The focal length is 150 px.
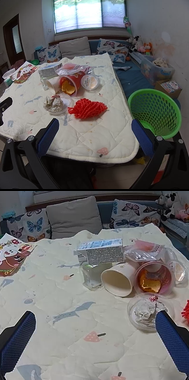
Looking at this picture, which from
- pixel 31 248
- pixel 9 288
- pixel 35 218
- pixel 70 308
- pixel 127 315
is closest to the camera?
pixel 127 315

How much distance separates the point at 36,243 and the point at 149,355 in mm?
662

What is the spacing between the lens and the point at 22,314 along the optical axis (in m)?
0.307

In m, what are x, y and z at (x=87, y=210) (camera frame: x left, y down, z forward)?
(0.074, -0.828, 1.490)

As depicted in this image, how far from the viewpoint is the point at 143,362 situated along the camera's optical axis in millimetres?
201

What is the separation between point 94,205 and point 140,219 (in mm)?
546

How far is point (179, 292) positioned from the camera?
314mm

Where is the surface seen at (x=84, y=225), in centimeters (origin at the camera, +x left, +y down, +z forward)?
(10.5, -66.2, 153.9)

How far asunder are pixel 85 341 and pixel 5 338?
0.613 feet

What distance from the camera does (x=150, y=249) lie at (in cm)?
32.7

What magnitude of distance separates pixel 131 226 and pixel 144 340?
1504 millimetres

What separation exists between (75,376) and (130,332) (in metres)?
0.121

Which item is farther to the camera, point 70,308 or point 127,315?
point 70,308

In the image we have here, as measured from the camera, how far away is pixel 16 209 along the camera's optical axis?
163.3cm

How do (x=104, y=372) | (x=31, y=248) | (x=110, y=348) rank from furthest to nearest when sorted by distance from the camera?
(x=31, y=248), (x=110, y=348), (x=104, y=372)

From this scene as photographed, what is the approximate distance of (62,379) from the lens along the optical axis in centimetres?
18.8

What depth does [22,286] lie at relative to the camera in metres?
0.393

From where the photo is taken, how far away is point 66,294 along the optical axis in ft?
1.163

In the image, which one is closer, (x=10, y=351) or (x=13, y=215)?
(x=10, y=351)

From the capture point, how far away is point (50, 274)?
0.432m

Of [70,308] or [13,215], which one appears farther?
[13,215]

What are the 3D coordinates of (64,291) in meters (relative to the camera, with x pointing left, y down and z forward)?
(0.073, 0.016, 0.361)

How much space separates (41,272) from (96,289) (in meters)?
0.204
